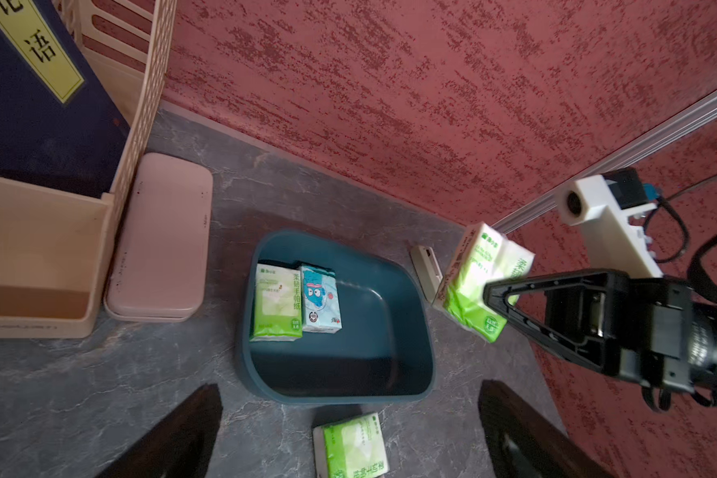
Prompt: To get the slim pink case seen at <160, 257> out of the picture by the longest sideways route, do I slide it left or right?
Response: Right

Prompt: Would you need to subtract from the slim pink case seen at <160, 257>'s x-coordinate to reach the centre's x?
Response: No

